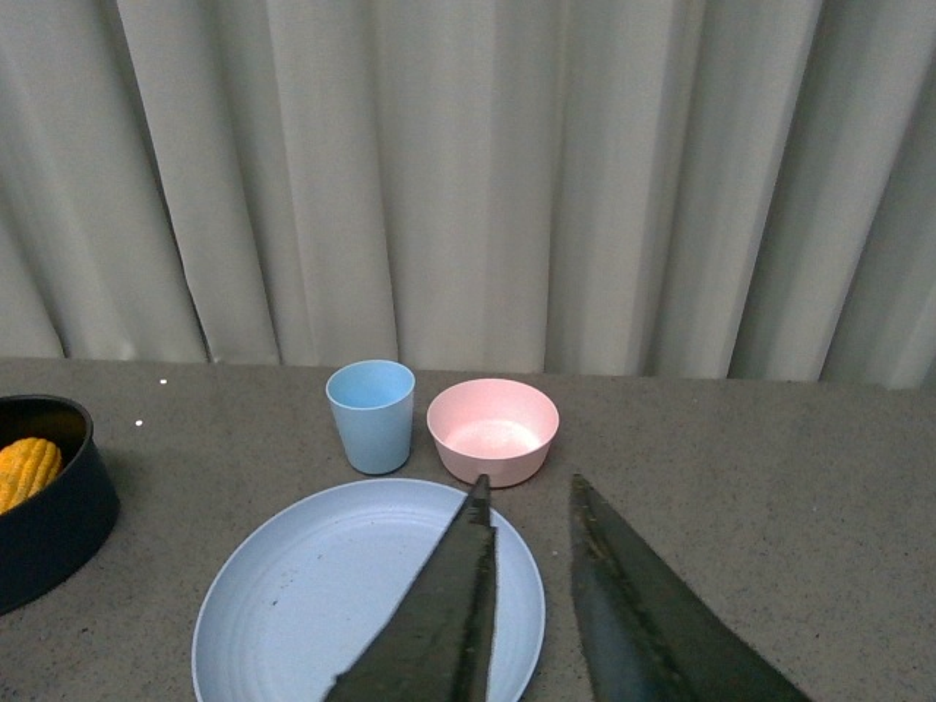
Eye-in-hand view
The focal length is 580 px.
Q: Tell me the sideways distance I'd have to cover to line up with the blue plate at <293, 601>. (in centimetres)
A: 13.0 centimetres to the left, more or less.
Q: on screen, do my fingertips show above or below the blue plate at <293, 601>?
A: In the image, the fingertips are above the blue plate at <293, 601>.
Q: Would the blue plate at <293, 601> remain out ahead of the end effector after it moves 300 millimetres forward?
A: No.
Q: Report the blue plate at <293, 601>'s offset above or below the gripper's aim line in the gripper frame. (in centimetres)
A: The gripper should go 27.8 centimetres down.
